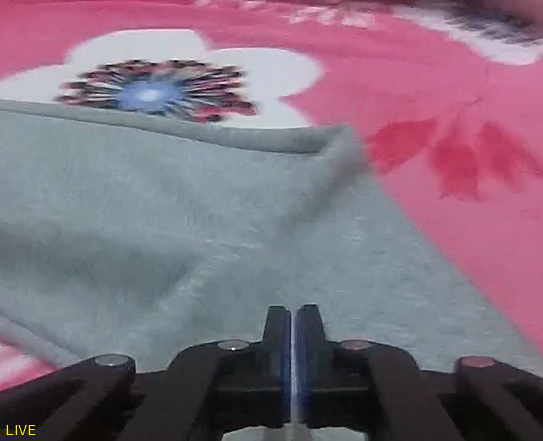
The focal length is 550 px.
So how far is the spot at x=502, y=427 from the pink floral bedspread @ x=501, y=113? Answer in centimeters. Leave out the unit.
37.6
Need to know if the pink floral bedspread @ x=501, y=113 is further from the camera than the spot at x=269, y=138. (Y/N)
Y
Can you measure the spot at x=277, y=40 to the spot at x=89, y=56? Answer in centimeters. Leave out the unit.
15.4
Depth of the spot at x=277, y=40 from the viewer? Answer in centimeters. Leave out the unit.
44.9
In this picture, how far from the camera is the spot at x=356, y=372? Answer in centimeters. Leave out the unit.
9.3
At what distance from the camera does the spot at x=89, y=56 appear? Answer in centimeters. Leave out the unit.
40.1
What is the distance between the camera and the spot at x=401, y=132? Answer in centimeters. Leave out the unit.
35.6
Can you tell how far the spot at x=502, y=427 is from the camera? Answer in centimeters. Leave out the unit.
6.9
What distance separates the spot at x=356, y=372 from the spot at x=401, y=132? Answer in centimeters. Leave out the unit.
28.4
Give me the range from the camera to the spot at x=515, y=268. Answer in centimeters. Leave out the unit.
26.3
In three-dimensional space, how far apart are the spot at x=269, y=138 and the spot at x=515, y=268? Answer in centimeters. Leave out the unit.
14.9
